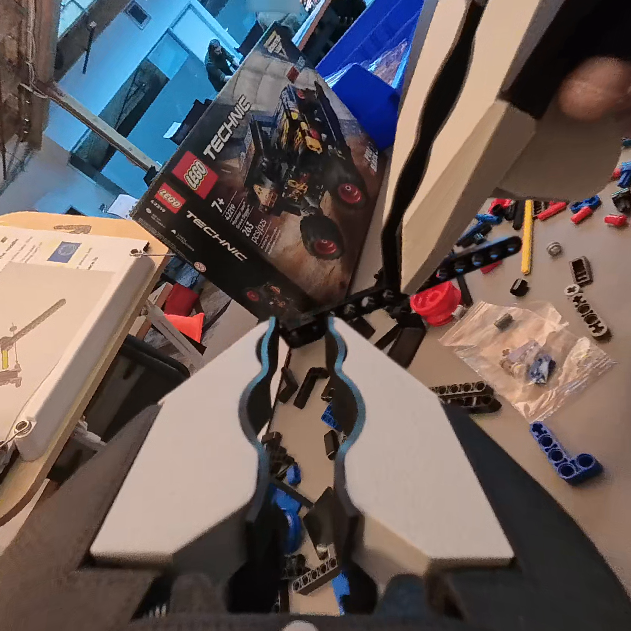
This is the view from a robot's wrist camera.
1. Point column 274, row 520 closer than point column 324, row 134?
yes
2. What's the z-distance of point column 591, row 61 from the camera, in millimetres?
116 millimetres
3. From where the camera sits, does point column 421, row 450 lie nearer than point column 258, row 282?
yes
